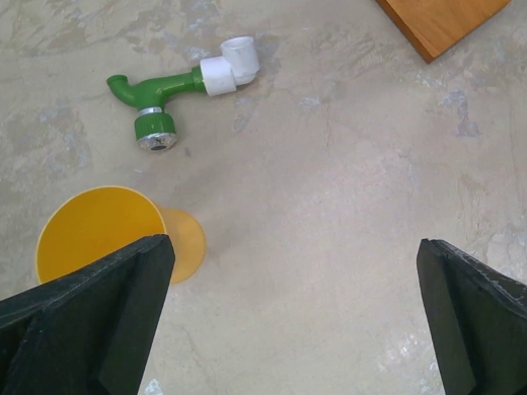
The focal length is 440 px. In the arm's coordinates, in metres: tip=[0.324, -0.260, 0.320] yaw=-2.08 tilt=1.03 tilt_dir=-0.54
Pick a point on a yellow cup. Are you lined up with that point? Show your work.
Yellow cup: pixel (108, 217)
Spot straight below the gripper: (288, 254)
Error right in the picture ≈ -0.131 m
Error up in the picture ≈ 0.024 m
Picture right, in the arm's axes = (cos(yaw), sin(yaw)) = (cos(-2.08), sin(-2.08)) = (-0.487, -0.873)
Picture up, in the arm's axes = (-sin(yaw), cos(yaw)) = (0.873, -0.487)
Move = error right × picture right + error up × picture up = -0.131 × (-0.487, -0.873) + 0.024 × (0.873, -0.487) = (0.085, 0.103) m
New position = tip + move = (0.324, -0.260) + (0.085, 0.103) = (0.409, -0.157) m
Length of the move = √(0.085² + 0.103²) = 0.134 m
Lined up (within 0.02 m)? 0.134 ≥ 0.02, so no
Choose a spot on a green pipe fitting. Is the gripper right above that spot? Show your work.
Green pipe fitting: pixel (147, 95)
Spot straight below the gripper: (288, 254)
Error right in the picture ≈ -0.142 m
Error up in the picture ≈ 0.152 m
Picture right, in the arm's axes = (cos(yaw), sin(yaw)) = (cos(-2.08), sin(-2.08)) = (-0.487, -0.873)
Picture up, in the arm's axes = (-sin(yaw), cos(yaw)) = (0.873, -0.487)
Move = error right × picture right + error up × picture up = -0.142 × (-0.487, -0.873) + 0.152 × (0.873, -0.487) = (0.202, 0.050) m
New position = tip + move = (0.324, -0.260) + (0.202, 0.050) = (0.526, -0.210) m
Length of the move = √(0.202² + 0.050²) = 0.208 m
Lined up (within 0.02 m)? 0.208 ≥ 0.02, so no
